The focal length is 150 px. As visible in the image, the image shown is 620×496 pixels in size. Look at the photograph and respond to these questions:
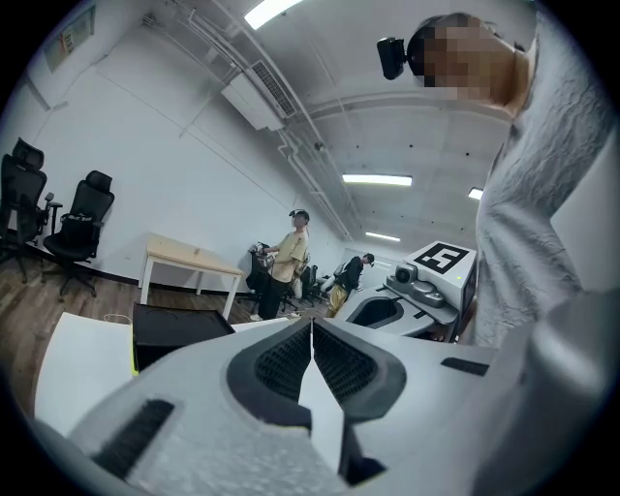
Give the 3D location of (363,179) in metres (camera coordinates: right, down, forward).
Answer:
(0.925, -1.149, 2.335)

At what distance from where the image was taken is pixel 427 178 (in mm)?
2506

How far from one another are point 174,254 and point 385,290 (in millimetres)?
1537

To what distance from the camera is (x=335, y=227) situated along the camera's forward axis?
18.673ft

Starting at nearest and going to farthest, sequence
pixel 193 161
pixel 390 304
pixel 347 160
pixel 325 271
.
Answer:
pixel 390 304
pixel 193 161
pixel 347 160
pixel 325 271

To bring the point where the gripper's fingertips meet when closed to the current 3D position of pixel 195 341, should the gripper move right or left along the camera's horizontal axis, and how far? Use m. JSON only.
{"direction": "left", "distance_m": 0.256}

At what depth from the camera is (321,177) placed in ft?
11.806

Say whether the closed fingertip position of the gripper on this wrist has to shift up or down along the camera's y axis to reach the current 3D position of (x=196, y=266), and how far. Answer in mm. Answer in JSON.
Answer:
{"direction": "down", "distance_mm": 134}

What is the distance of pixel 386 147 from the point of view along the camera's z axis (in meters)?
2.284

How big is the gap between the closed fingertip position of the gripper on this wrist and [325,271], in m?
5.739

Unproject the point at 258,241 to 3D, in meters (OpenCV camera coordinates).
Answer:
(-1.034, -0.082, 2.813)

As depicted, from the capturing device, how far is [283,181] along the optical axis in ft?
9.904

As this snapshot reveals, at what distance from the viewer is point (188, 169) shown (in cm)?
147.0

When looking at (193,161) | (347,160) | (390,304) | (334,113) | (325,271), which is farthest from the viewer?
(325,271)

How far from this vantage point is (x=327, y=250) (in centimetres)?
553.9

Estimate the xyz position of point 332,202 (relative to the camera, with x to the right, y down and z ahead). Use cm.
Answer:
(69.0, -132.3, 438.4)

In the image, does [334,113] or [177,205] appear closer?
[177,205]

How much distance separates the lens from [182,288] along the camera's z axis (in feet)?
5.826

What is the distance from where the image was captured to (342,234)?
6250 millimetres

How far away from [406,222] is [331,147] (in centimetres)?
376.2

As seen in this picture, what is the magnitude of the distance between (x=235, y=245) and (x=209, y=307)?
1105mm

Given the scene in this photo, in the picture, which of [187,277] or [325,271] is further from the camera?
[325,271]

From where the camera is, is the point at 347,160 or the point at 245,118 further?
the point at 347,160

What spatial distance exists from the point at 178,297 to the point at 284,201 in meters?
2.674

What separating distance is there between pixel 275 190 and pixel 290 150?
0.881m

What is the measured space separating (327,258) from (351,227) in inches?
64.18

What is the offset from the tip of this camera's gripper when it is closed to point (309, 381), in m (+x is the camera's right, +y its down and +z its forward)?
(-0.011, 0.423, 0.297)
